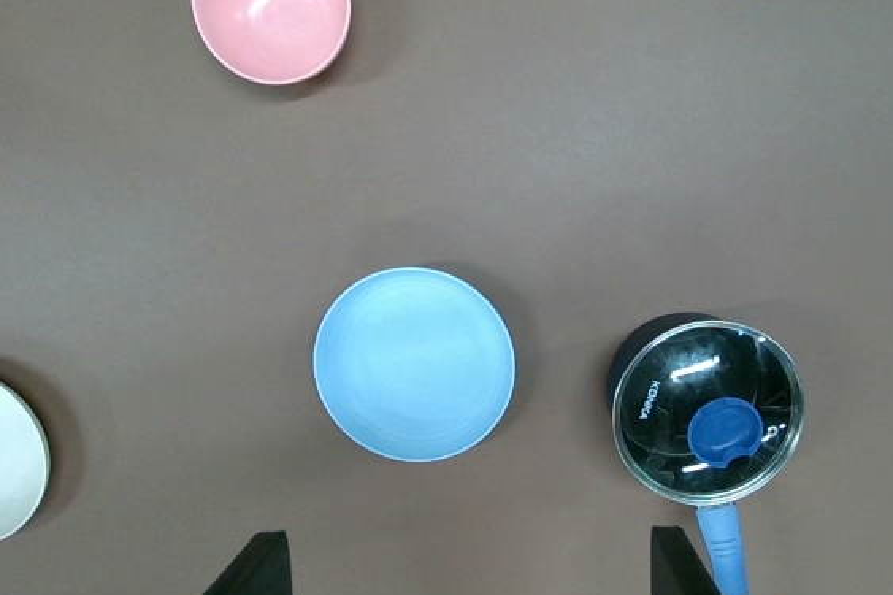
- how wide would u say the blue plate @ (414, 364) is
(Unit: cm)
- 19.7 cm
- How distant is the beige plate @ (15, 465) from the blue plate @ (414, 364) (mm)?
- 417 mm
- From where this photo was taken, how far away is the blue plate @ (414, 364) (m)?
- 0.621 m
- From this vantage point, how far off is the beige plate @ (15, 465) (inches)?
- 24.2 in
